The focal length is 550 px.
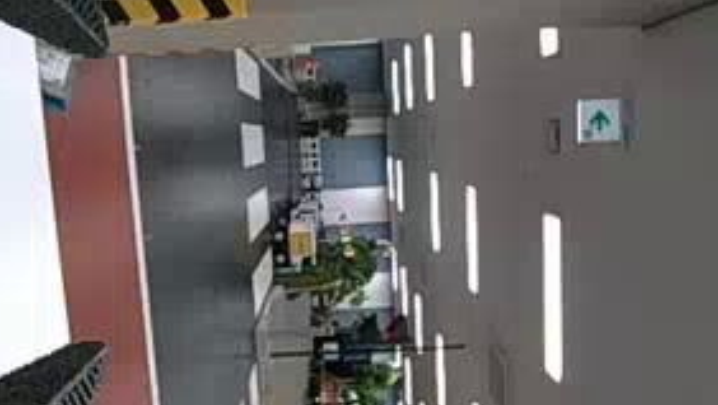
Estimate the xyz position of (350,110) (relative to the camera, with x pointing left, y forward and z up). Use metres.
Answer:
(0.203, 11.542, 1.917)

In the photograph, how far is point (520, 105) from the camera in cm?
479.5

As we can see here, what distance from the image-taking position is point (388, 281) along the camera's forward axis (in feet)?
36.537

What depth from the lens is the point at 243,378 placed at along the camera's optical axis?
5.848 metres

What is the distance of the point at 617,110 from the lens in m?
3.030

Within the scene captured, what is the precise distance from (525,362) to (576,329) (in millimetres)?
1241

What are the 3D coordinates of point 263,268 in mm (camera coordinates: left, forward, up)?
(1343, 7662, -925)

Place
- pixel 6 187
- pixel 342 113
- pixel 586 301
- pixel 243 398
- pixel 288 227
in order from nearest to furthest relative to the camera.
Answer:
pixel 6 187, pixel 586 301, pixel 243 398, pixel 288 227, pixel 342 113

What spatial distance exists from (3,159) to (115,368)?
8.652 ft

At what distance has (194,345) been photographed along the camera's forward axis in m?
4.165

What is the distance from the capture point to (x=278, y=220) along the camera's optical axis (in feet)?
31.549

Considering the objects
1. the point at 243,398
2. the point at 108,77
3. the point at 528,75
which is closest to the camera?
the point at 108,77

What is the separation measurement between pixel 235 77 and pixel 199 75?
5.877 ft

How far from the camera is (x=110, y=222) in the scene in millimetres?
2763

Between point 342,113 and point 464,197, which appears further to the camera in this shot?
point 342,113

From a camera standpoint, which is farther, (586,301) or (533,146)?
(533,146)

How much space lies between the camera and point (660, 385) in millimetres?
2944

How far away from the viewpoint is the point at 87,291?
2.482 m

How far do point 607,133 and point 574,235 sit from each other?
1036 mm

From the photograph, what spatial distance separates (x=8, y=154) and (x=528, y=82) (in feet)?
14.868

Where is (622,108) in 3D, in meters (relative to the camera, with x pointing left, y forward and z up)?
(-1.408, 3.030, 0.506)

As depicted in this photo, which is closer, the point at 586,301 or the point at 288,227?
the point at 586,301

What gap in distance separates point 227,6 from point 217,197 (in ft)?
11.116
